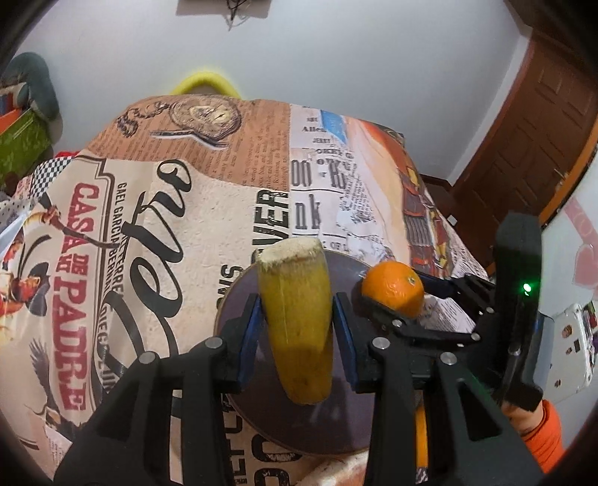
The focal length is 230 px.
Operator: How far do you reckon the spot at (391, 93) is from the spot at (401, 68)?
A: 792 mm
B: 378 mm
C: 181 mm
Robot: C: 181 mm
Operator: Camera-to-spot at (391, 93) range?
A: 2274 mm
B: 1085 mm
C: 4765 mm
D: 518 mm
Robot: B: 1085 mm
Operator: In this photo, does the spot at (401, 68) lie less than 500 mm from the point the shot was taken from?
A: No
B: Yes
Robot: A: No
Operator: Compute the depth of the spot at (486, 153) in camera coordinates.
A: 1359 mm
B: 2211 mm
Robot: A: 1359 mm
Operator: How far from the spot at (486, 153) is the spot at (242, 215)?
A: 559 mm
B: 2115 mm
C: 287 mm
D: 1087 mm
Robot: B: 2115 mm
